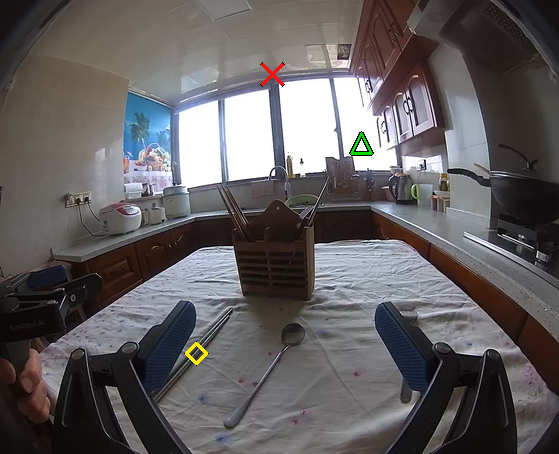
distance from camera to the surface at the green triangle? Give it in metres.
The depth of the surface at the green triangle is 2.0m.
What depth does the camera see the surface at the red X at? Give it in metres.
The surface at the red X sits 1.9m from the camera.
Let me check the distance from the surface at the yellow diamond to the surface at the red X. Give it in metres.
The vector from the surface at the yellow diamond to the surface at the red X has a length of 2.6m.
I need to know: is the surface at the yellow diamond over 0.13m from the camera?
Yes.
